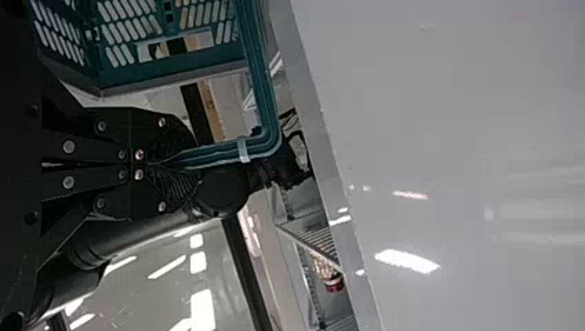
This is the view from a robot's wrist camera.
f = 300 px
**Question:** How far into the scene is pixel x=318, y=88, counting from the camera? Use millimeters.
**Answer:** 198 millimeters

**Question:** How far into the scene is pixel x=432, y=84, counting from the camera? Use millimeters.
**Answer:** 218 millimeters

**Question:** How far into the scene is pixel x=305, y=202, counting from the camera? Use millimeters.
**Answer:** 651 millimeters

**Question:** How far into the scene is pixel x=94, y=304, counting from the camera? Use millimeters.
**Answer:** 688 millimeters

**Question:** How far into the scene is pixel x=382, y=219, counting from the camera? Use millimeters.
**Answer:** 210 millimeters

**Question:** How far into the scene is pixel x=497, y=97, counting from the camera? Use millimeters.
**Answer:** 232 millimeters

